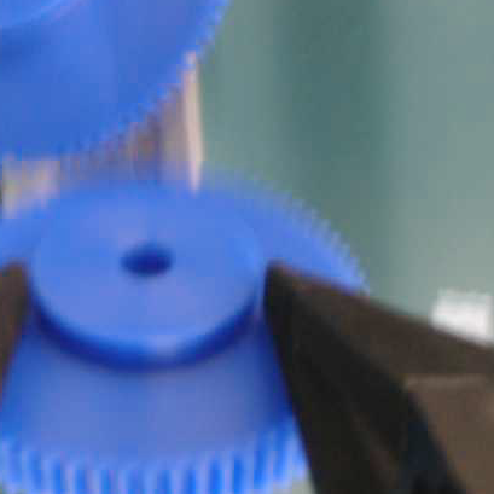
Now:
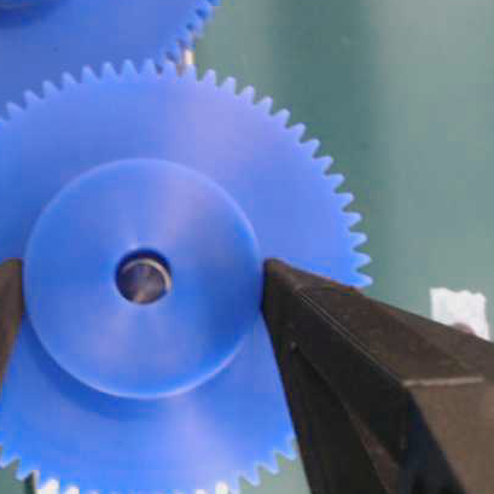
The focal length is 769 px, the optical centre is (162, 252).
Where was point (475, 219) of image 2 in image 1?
hidden
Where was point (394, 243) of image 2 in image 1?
hidden
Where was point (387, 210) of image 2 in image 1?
hidden
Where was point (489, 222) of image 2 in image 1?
hidden
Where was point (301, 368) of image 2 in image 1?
on the gripper
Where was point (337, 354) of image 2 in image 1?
on the gripper
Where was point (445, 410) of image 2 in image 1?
on the gripper
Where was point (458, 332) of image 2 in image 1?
on the gripper
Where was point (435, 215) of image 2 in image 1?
hidden
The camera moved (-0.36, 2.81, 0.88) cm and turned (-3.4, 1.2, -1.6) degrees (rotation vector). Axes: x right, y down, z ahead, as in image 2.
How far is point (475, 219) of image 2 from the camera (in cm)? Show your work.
In image 1: hidden, so can't triangulate
Estimated depth ≈ 23.6 cm
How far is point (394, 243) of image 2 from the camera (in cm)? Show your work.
In image 1: hidden, so can't triangulate
Estimated depth ≈ 23.8 cm
